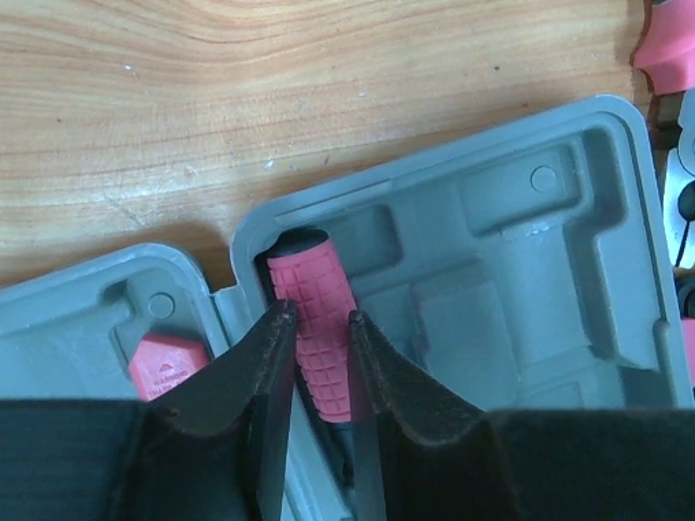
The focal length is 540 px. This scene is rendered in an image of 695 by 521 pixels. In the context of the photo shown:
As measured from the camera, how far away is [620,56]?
0.172 m

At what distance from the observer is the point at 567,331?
0.176 meters

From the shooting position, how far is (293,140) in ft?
0.532

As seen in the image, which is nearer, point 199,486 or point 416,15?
point 199,486

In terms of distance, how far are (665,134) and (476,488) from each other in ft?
0.557

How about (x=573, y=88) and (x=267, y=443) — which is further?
(x=573, y=88)

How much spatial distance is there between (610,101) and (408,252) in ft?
0.230

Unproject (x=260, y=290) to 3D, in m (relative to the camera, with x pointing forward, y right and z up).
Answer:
(0.148, -0.024, -0.008)

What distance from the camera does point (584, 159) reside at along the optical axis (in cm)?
16.3

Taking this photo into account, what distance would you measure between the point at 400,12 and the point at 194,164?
77mm

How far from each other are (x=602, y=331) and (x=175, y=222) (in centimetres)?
13.8

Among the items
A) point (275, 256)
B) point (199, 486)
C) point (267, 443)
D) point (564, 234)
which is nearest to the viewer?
point (199, 486)

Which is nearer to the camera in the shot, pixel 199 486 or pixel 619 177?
pixel 199 486

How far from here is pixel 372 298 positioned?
16.4 cm

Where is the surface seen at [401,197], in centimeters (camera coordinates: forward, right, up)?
(16.1, 1.6, 1.9)

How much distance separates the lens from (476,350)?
0.540 feet

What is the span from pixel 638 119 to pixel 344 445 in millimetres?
126

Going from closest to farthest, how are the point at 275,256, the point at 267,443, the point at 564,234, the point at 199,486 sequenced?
the point at 199,486 → the point at 267,443 → the point at 275,256 → the point at 564,234

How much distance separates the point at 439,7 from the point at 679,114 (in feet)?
0.257

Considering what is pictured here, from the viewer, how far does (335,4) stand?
0.156 m

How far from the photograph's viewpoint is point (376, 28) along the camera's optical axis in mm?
159

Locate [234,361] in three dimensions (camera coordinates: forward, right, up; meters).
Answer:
(0.100, -0.021, -0.019)

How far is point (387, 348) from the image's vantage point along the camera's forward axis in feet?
0.364
